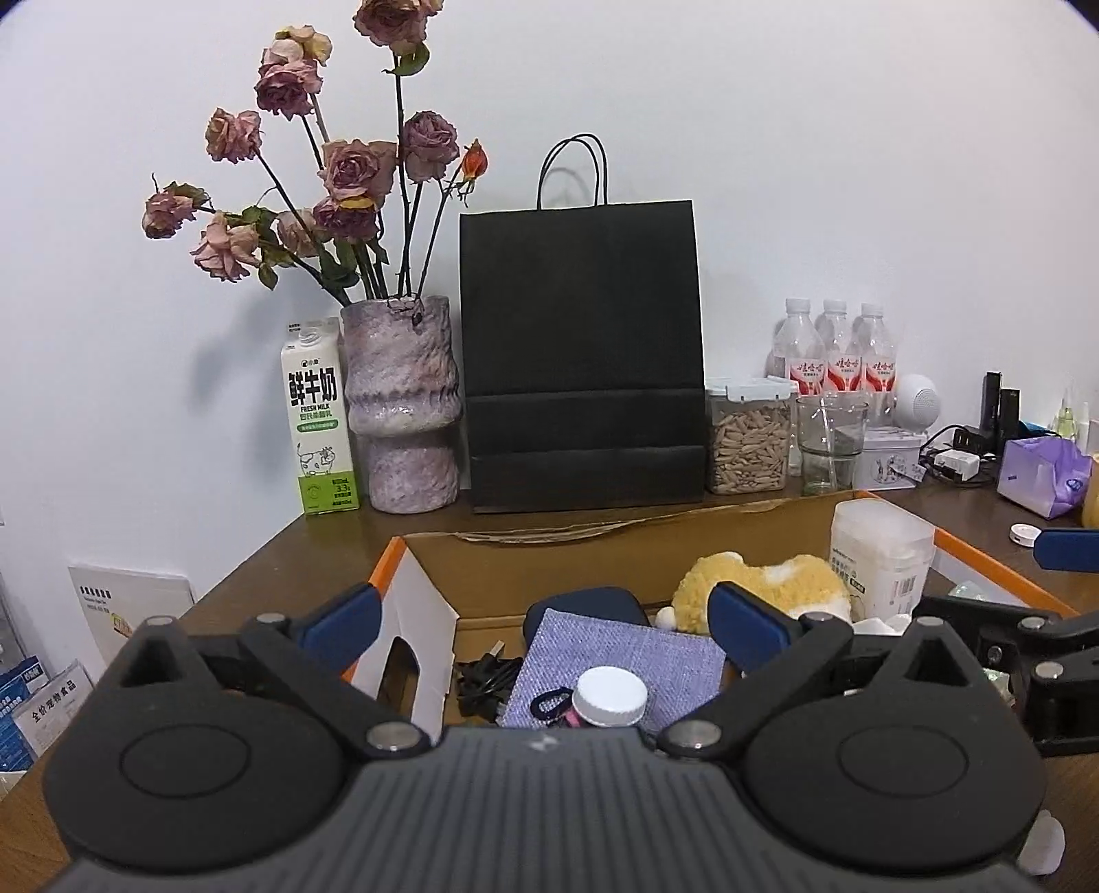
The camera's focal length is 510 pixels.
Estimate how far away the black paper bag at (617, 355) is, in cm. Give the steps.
True size ≈ 25.8 cm
Edges: (462, 366), (702, 350)
Apparent size = √((702 − 462)² + (366 − 350)²) = 241 px
Distance from the camera = focal length × true size ÷ apparent size = 510 × 25.8 ÷ 241 = 54.6 cm
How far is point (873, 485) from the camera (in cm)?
53.1
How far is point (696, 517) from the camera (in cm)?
33.1
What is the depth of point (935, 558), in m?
0.246
